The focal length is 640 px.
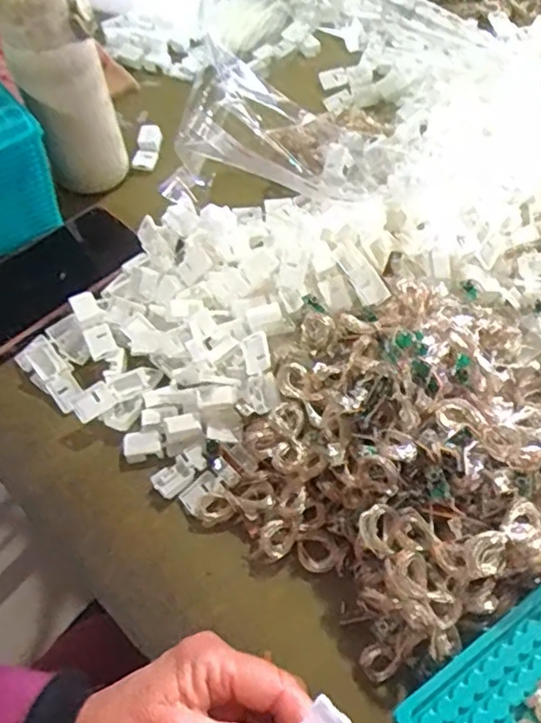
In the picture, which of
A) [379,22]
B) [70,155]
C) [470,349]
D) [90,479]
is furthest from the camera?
[379,22]

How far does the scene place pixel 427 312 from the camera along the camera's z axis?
414 millimetres

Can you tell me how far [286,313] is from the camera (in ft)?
1.553

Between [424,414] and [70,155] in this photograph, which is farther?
[70,155]

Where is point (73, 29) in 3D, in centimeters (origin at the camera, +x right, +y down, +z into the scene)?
(-14.4, -24.5, 50.3)

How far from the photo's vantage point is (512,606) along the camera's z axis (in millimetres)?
355

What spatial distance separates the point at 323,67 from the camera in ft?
2.247

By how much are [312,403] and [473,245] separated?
18.1 cm

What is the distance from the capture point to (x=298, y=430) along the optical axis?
0.423m

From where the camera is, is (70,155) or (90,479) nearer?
(90,479)

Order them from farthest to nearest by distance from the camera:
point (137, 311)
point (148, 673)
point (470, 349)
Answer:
point (137, 311) > point (470, 349) > point (148, 673)

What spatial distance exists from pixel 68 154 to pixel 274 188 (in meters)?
0.174

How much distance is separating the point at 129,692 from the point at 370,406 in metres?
0.202

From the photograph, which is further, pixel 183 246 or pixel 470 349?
pixel 183 246

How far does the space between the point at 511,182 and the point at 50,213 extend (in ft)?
1.231

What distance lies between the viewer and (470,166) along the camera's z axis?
505mm

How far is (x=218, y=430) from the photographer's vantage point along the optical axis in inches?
17.23

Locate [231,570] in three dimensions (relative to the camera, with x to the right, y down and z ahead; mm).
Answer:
(-24, 135, 408)

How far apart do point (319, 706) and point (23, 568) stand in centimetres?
97.0

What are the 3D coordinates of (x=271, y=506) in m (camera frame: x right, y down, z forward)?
(0.001, 0.094, 0.411)

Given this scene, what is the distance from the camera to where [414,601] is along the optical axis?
0.341 m

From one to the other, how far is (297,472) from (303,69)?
18.45 inches

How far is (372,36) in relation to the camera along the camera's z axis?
698 millimetres
